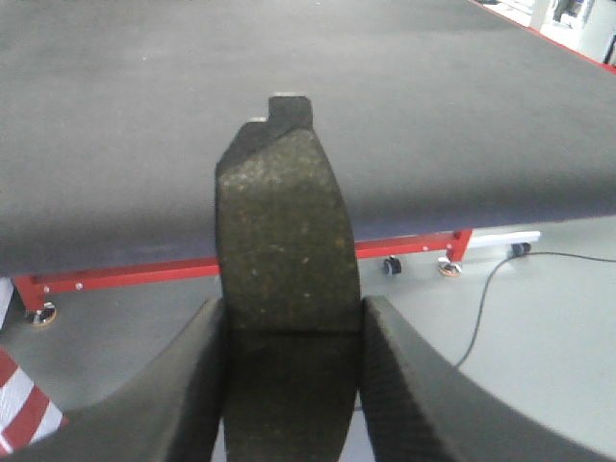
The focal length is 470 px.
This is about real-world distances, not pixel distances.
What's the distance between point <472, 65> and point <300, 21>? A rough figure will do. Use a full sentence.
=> A straight line from point <472, 65> to point <300, 21> would be 16 in long.
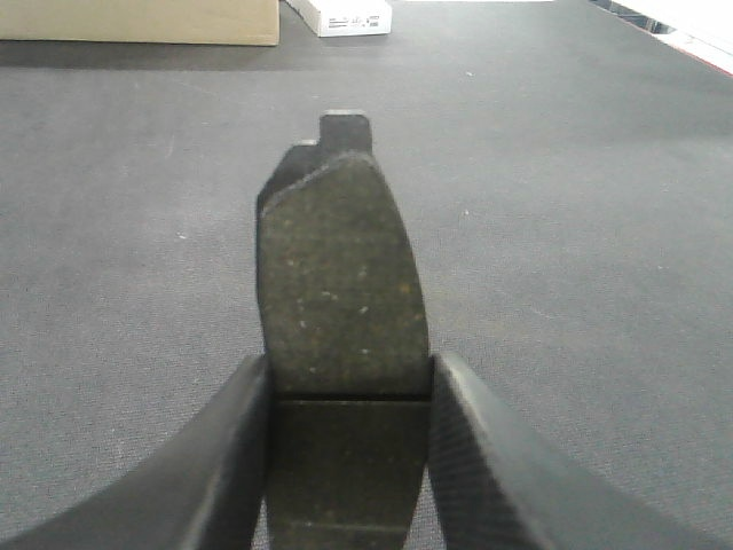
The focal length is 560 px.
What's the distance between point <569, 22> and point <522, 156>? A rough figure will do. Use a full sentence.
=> A straight line from point <569, 22> to point <522, 156> would be 26 in long.
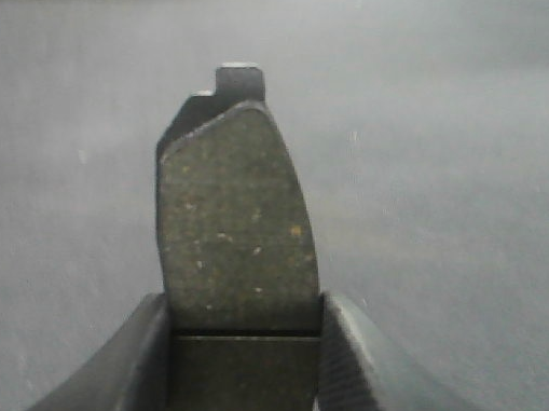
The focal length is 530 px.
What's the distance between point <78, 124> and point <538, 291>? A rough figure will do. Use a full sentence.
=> A straight line from point <78, 124> to point <538, 291> would be 17 in long.
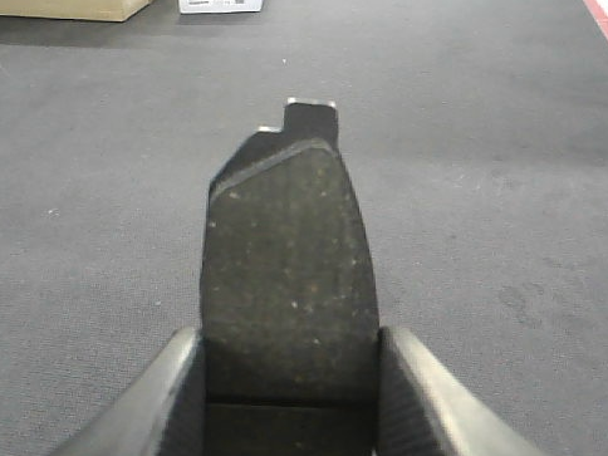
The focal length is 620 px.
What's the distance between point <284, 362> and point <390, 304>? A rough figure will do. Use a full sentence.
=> A straight line from point <284, 362> to point <390, 304> would be 14 in long.
